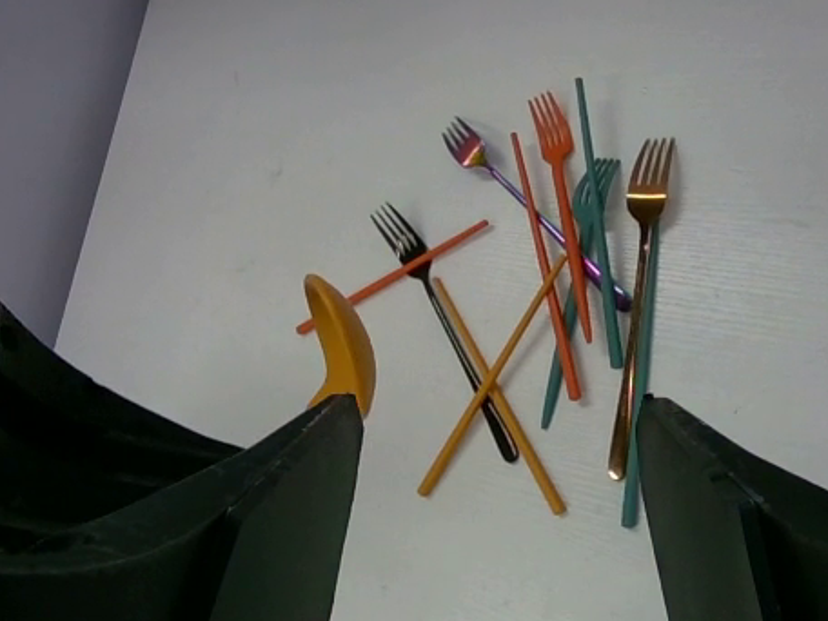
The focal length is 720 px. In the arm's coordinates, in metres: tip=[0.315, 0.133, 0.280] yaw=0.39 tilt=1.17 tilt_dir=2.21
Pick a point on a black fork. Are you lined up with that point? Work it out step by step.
Black fork: pixel (389, 222)
Where the gripper would land if it went straight down: (758, 457)
Offset right in the picture ≈ -0.253 m
Offset up in the picture ≈ 0.181 m
Picture right, in the arm's axes = (cos(yaw), sin(yaw)) = (cos(0.39), sin(0.39)) = (0.925, 0.380)
Picture up, in the arm's axes = (-sin(yaw), cos(yaw)) = (-0.380, 0.925)
Move = offset right × picture right + offset up × picture up = -0.253 × (0.925, 0.380) + 0.181 × (-0.380, 0.925) = (-0.303, 0.071) m
New position = tip + move = (0.315, 0.133) + (-0.303, 0.071) = (0.012, 0.204) m
Length of the move = √((-0.303)² + 0.071²) = 0.311 m
Lined up (within 0.02 m)? 0.311 ≥ 0.02, so no
